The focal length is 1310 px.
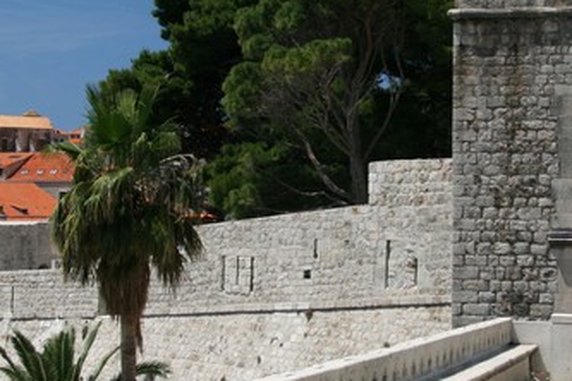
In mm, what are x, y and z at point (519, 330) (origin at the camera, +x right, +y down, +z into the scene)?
(2798, 1679, 15625)

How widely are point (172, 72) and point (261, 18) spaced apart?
24.6 feet

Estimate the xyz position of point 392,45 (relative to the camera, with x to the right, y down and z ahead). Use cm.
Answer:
(248, -338, 3042)

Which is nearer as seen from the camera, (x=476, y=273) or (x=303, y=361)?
(x=476, y=273)

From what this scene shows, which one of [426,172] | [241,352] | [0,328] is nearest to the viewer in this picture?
[426,172]

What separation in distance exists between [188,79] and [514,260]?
21187 millimetres

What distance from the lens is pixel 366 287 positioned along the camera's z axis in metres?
21.9

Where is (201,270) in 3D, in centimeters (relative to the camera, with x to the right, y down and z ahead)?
(-177, 169, 2812)

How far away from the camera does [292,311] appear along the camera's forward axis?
24.6m

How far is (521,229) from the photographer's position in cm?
1574

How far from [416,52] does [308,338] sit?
9.44 metres

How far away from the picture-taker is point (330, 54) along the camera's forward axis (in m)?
28.3

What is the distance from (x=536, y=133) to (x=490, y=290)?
2.00 m

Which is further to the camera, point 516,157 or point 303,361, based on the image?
point 303,361

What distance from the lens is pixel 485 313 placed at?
1580cm

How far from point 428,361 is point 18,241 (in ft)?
103

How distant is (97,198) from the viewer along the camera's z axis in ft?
60.0

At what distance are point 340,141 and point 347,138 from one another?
9.8 inches

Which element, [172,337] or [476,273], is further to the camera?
[172,337]

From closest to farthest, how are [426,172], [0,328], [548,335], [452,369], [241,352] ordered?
[452,369] < [548,335] < [426,172] < [241,352] < [0,328]

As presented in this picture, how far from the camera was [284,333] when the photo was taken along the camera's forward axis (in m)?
24.8

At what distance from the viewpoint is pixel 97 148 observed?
18934 mm

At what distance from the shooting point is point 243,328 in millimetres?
26338
